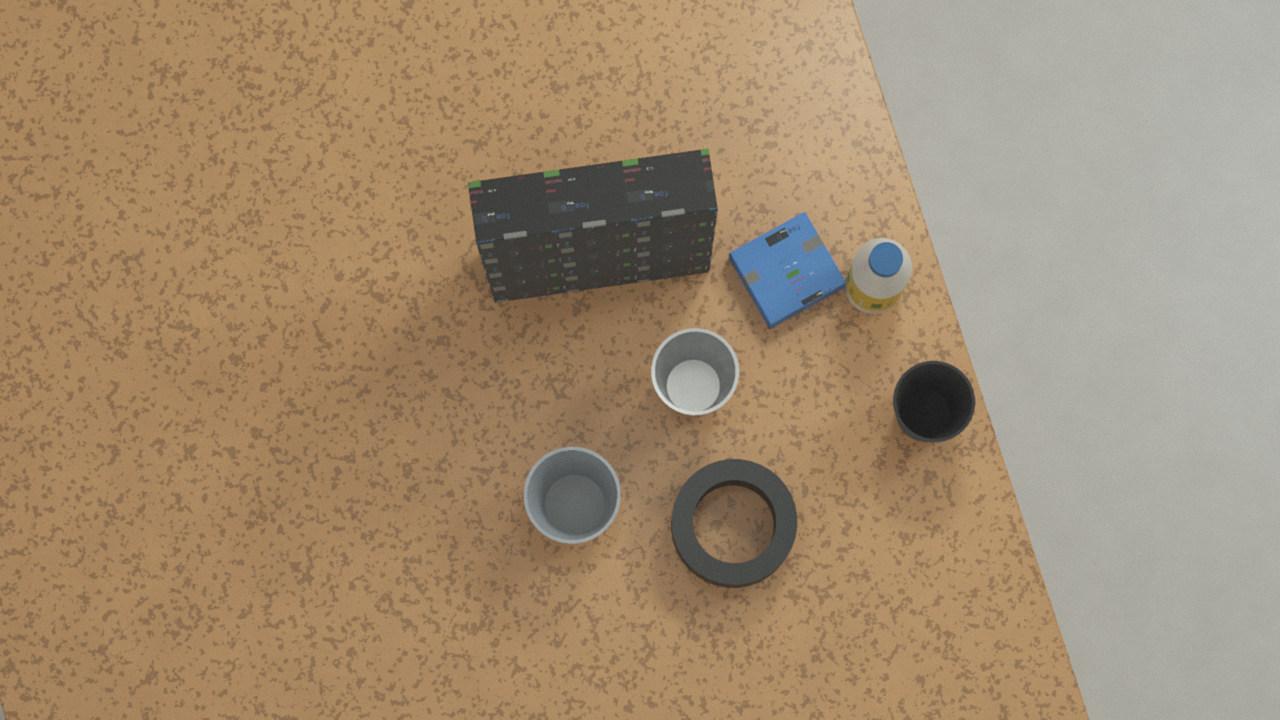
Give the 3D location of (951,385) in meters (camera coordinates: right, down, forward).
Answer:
(0.286, 0.023, 2.467)

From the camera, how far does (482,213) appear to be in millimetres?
2246

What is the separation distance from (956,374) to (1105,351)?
2.779 ft

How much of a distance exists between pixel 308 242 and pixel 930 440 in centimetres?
61.4

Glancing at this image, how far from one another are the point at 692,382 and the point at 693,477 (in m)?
0.104

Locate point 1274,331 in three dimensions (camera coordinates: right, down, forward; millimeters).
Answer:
(765, -34, 3240)

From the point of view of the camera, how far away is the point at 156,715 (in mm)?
2467

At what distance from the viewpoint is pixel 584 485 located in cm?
249.5

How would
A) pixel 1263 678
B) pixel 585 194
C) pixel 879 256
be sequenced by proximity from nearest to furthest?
pixel 585 194
pixel 879 256
pixel 1263 678

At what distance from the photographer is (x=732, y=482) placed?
2472 millimetres

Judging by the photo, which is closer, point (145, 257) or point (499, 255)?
point (499, 255)

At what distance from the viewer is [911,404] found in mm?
2507

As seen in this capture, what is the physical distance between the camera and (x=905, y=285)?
2.434 m

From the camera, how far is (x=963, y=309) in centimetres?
324.4

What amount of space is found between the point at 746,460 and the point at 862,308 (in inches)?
7.37

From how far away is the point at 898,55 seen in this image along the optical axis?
3.292 m

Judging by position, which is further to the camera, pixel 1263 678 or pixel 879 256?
pixel 1263 678
